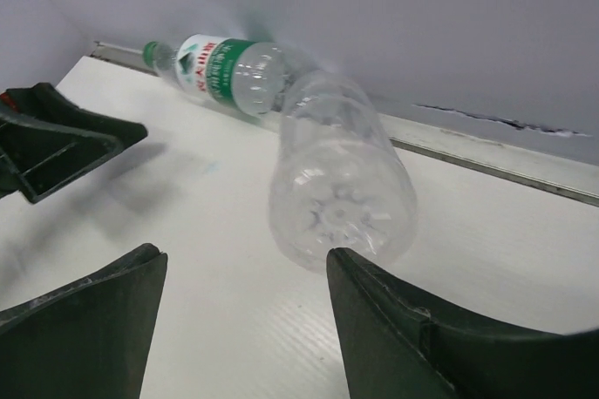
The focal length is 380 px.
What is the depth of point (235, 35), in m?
0.37
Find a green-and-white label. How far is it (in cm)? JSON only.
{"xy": [208, 54], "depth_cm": 34.2}
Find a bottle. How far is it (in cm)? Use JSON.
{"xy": [227, 70], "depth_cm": 32.2}
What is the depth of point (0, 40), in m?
0.59
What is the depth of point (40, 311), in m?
0.08
